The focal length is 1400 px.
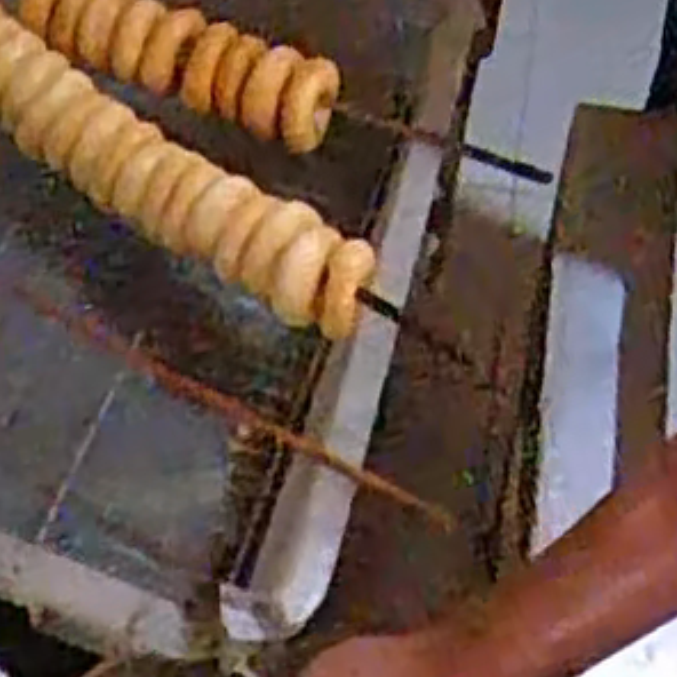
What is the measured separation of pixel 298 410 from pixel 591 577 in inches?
14.27

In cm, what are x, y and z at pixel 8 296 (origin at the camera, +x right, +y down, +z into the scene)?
(-23.9, -3.0, 99.5)

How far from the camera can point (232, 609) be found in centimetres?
81.3

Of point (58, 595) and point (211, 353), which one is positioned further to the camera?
point (211, 353)

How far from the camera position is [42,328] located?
38.99 inches

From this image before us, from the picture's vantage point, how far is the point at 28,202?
1019 millimetres

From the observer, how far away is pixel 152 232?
100.0 cm

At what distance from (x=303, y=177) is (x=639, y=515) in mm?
523

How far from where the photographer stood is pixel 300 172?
109.1cm

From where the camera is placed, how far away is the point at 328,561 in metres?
0.814

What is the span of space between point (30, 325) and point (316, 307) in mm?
207

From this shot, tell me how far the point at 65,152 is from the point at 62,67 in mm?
72

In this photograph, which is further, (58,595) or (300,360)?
(300,360)

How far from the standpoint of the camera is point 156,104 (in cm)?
107.3

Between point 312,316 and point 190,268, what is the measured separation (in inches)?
3.71

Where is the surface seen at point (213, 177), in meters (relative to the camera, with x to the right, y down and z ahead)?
(-0.090, -0.116, 1.000)

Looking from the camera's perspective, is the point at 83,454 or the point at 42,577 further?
the point at 83,454

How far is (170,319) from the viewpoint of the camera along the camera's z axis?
3.243 feet

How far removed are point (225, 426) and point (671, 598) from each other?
39.8cm

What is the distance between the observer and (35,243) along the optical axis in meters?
1.005

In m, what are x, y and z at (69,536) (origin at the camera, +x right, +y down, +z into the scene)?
(-0.184, 0.136, 0.955)
